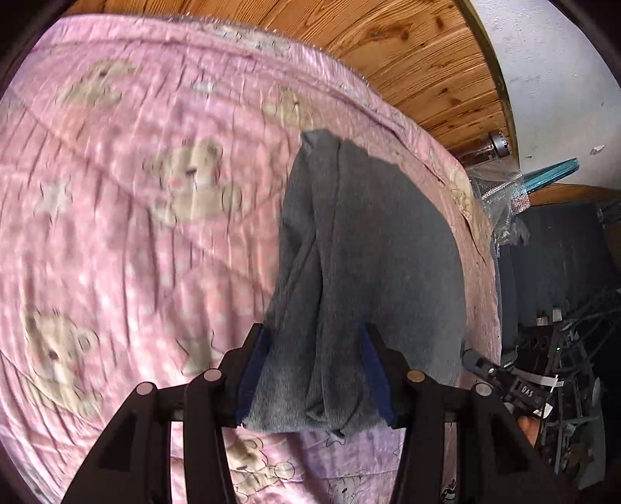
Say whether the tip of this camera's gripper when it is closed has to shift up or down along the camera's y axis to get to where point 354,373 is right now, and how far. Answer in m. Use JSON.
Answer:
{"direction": "down", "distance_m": 0.031}

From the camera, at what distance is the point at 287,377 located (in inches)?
5.00

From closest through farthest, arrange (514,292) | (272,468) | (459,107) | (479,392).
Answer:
(479,392), (272,468), (459,107), (514,292)

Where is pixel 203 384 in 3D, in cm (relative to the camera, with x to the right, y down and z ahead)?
(-3.8, 4.2, 7.1)

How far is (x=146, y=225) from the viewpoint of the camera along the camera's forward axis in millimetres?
106

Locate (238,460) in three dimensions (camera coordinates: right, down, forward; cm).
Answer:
(-4.6, 12.4, 11.0)

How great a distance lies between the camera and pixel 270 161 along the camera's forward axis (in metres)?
0.164

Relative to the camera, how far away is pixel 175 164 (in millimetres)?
119

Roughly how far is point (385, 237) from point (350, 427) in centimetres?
13.9

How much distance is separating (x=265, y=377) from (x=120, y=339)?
83mm

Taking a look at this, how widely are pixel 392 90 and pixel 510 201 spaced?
81.0 centimetres

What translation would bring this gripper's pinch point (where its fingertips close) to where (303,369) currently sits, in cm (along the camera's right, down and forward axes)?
(-0.5, 2.6, 0.1)

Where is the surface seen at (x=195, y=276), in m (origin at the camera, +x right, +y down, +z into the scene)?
(-0.064, 0.005, 0.121)

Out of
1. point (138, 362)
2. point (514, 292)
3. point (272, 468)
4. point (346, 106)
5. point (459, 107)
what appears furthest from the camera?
point (514, 292)

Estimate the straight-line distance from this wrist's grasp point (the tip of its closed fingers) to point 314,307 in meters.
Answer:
0.016

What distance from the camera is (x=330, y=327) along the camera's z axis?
13.8cm

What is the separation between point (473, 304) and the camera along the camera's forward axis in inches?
17.12

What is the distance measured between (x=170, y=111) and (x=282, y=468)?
0.262 m

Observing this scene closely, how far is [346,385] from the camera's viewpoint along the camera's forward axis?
0.428ft

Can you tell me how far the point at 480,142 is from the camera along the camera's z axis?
387 mm

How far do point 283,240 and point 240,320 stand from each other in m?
0.058

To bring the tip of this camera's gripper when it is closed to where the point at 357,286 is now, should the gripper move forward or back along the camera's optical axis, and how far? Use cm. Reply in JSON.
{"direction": "forward", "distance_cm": 2.4}

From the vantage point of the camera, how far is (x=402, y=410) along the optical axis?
0.066 m

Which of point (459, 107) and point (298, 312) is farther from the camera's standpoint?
point (459, 107)

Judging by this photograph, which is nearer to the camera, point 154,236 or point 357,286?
point 154,236

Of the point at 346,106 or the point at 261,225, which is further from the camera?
the point at 346,106

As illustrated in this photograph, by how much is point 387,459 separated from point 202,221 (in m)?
0.297
